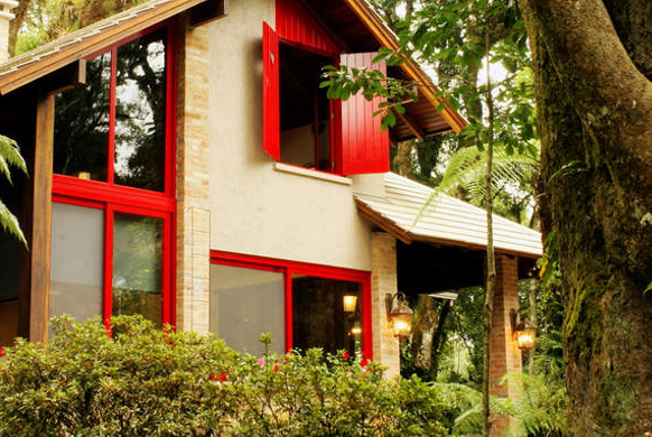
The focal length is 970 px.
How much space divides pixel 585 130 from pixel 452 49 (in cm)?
284

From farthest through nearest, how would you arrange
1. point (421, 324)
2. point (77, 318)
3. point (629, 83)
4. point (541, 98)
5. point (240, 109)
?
point (421, 324) > point (240, 109) > point (77, 318) > point (541, 98) > point (629, 83)

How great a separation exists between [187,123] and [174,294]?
212 cm

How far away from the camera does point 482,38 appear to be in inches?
288

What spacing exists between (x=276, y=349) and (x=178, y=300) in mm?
1785

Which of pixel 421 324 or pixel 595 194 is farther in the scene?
pixel 421 324

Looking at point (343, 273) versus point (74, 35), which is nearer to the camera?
point (74, 35)

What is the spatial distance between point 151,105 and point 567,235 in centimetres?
799

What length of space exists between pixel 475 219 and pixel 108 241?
6.62m

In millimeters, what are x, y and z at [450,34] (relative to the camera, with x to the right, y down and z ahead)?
(923, -1364, 7140)

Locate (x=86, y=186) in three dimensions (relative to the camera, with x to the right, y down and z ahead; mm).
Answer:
(-2712, -360, 10839)

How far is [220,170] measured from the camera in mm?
12307

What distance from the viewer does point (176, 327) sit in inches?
450

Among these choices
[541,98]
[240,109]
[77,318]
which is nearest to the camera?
[541,98]

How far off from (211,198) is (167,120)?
3.73ft

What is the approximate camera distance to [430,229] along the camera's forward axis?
1370cm

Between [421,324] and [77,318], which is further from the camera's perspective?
[421,324]

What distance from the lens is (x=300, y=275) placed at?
13.2 meters

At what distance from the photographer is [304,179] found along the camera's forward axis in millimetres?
13284

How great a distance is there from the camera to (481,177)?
1174 centimetres

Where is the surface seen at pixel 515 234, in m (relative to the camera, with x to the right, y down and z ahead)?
(3.00, 0.25, 15.53)

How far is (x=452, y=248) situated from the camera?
49.3ft

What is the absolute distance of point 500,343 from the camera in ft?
49.2
